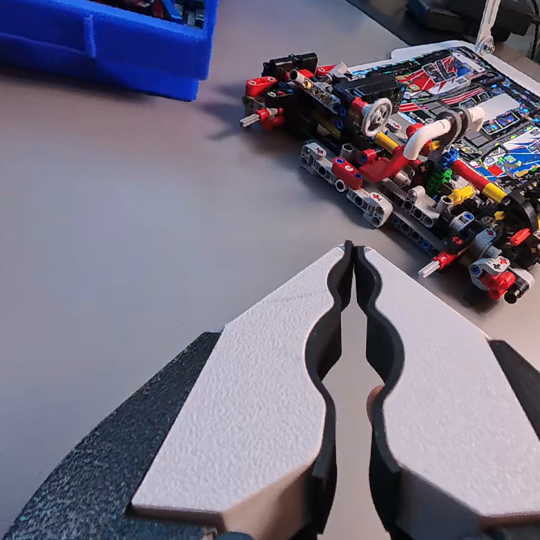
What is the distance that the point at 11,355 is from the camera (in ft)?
0.636

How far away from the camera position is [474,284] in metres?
0.244

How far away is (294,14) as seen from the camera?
0.486 meters

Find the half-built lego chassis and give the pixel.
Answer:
[410, 170]

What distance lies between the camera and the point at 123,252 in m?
0.237

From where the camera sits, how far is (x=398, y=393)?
7.8 centimetres

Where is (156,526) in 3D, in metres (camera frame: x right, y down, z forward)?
(-0.014, 0.035, 0.065)

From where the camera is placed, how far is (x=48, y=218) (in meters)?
0.245

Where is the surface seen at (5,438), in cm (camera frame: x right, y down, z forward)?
(-8.5, 5.8, 17.2)

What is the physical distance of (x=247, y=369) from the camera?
89 millimetres

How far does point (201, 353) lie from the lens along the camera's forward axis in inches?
3.73
